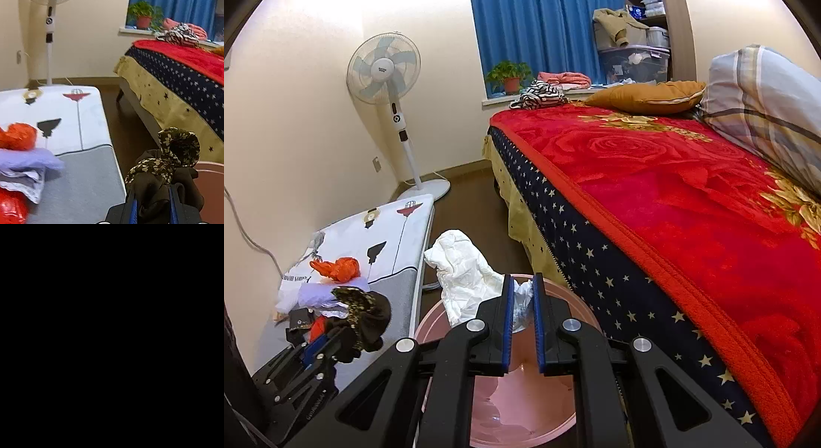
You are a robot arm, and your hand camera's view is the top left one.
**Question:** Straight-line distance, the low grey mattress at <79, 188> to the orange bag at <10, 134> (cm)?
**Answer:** 14.2 cm or so.

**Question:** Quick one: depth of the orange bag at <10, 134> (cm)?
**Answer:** I'd estimate 28.0 cm.

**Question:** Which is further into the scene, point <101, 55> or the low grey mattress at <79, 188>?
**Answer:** Point <101, 55>, I'd say.

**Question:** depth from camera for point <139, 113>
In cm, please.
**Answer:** Its depth is about 88.7 cm.

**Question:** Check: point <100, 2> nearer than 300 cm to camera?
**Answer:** yes

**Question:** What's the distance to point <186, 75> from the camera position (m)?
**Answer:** Estimated at 0.513 m.

